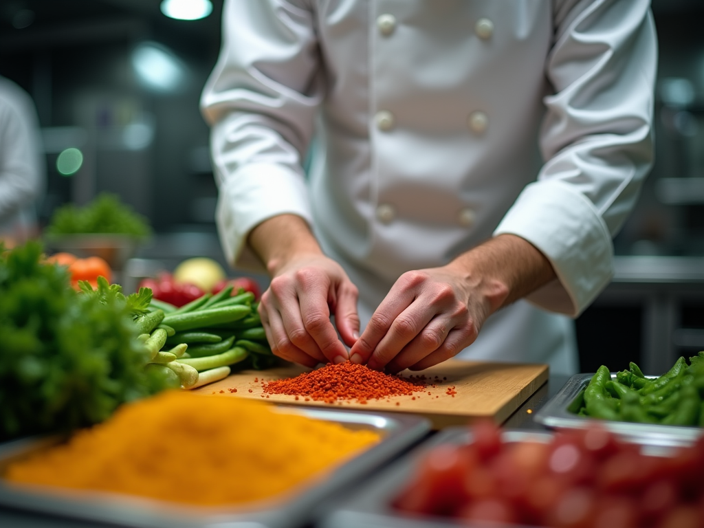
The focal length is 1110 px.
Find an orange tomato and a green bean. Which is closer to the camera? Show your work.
Orange tomato: at (89, 270), depth: about 155.2 cm
Green bean: at (206, 317), depth: about 120.7 cm
Compare the depths: 120.7 < 155.2
Closer: green bean
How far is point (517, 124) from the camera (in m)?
1.387
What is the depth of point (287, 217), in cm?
130.7
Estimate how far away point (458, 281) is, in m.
1.157
